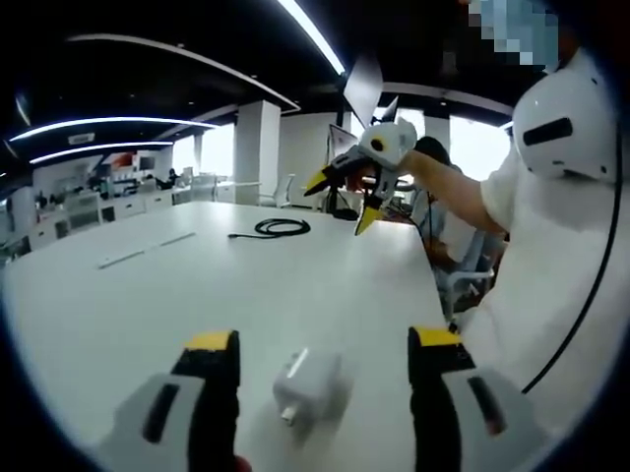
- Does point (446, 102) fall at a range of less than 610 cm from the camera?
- yep
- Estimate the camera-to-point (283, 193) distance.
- 316 cm
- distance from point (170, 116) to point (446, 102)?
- 637 cm
